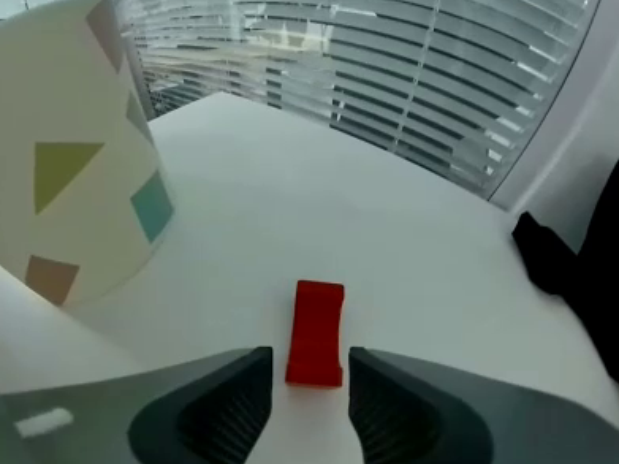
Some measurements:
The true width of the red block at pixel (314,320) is 2.9 centimeters.
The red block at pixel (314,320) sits 14.8 centimeters from the camera.
